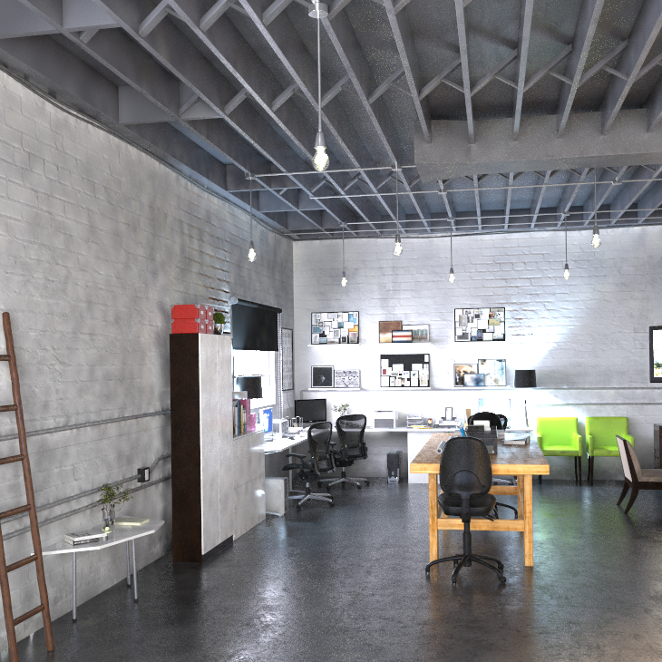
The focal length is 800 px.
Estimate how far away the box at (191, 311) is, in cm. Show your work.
Opposite edges: (171, 311), (206, 311)
Physical size: about 32.1 cm
Size in the image = 206 - 171 = 35 px
Depth = focal length * physical size / size in the image = 800 * 32.1 / 35 = 733.7 cm
